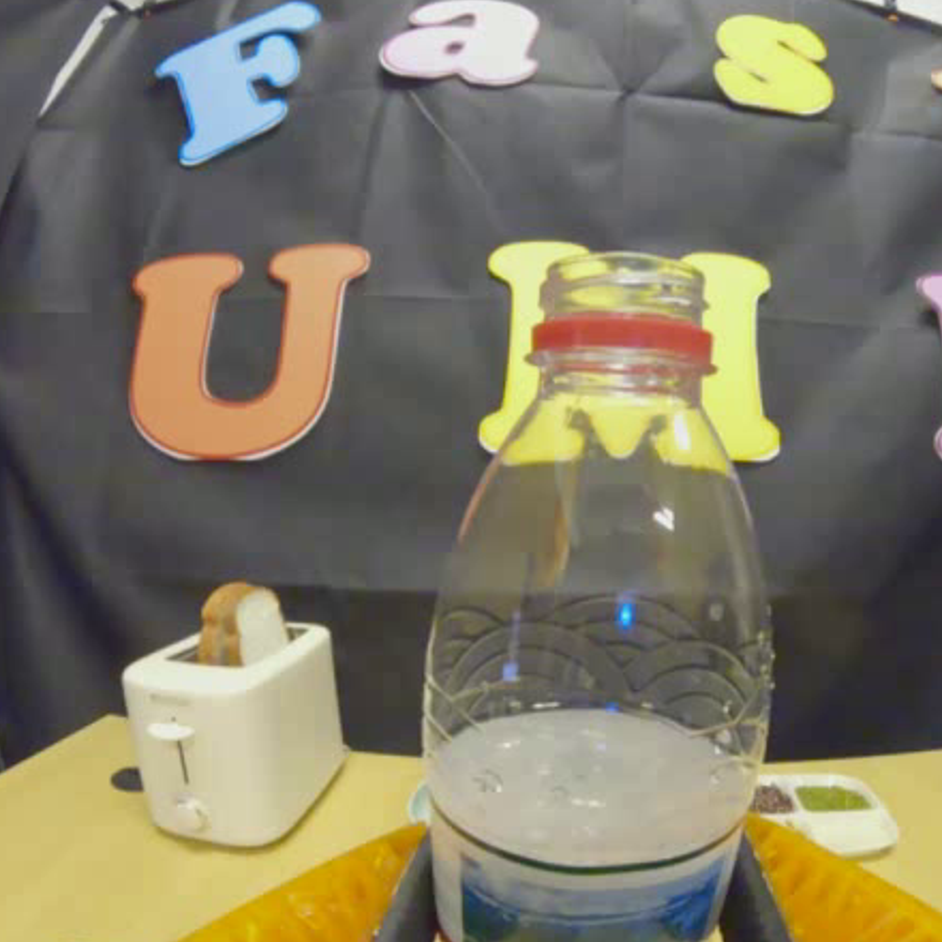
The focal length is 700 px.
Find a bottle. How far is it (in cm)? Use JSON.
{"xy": [598, 688], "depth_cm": 9.6}
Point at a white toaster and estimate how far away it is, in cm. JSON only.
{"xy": [236, 720], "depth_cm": 43.4}
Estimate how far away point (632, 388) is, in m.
0.10
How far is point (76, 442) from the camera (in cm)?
67.2
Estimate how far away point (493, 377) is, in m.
0.73
